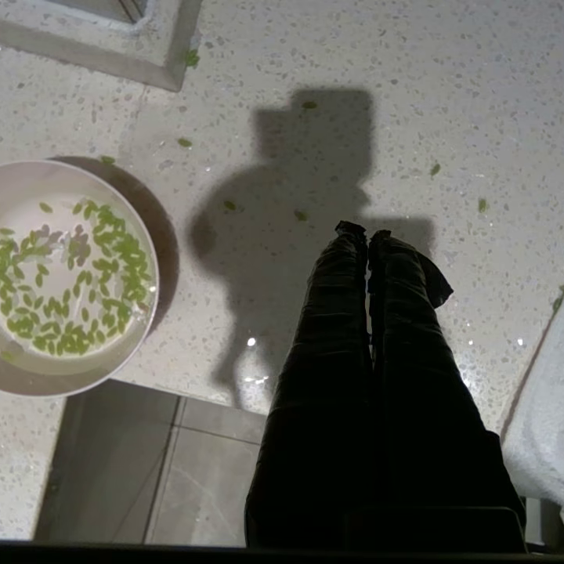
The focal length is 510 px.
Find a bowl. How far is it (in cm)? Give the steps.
Position in the image: (35, 275)
Opposite edges: (36, 160), (36, 395)
Size in the image = 395 - 160 = 235 px
Physical size ≈ 13.0 cm
Depth = focal length · physical size / size in the image = 510 · 13.0 / 235 = 28.2 cm
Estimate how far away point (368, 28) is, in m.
0.329
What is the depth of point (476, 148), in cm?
33.7
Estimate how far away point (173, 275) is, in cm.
31.9
